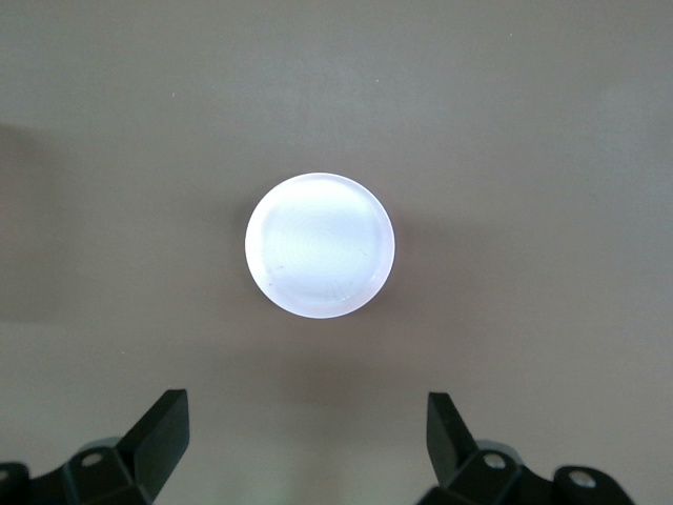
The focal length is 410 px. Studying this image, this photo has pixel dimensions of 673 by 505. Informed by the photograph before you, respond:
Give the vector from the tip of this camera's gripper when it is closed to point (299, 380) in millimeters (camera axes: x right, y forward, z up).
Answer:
(-45, 404, -116)

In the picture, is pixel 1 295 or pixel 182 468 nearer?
pixel 1 295

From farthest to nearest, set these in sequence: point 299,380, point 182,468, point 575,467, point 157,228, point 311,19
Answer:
point 182,468 → point 299,380 → point 157,228 → point 311,19 → point 575,467

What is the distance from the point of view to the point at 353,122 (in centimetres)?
48.4

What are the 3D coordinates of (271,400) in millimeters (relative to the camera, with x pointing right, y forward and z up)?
(-95, 575, -207)

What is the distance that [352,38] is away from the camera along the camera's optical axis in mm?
461

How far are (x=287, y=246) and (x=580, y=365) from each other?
0.436 metres

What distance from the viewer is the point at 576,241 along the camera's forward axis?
51.9cm

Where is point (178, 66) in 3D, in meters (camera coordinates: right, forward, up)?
(-0.186, 0.468, 0.217)

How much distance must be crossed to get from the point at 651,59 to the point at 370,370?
508 millimetres

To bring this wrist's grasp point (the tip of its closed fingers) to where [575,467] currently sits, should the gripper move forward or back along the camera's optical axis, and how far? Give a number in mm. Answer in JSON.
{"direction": "back", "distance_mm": 62}

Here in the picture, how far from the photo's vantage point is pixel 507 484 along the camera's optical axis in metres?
0.096

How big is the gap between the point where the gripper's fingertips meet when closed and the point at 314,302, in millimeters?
368

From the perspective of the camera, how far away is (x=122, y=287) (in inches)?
21.04

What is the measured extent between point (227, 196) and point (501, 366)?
43.2 cm

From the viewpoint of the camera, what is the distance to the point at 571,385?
1.866 feet

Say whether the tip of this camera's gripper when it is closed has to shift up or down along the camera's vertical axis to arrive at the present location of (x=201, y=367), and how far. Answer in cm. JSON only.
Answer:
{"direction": "down", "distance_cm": 9.8}

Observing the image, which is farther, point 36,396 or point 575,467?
point 36,396

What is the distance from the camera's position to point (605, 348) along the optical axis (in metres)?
0.555

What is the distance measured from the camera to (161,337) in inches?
21.73

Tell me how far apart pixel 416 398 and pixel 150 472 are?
503 millimetres

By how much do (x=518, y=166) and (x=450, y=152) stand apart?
8.7 centimetres

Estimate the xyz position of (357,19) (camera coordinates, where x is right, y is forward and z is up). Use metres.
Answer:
(0.020, 0.456, 0.265)

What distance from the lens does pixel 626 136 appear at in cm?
48.7

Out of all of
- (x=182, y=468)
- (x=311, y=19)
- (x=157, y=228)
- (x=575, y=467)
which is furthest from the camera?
(x=182, y=468)

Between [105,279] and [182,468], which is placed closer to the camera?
[105,279]

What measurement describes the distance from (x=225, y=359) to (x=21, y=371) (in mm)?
289
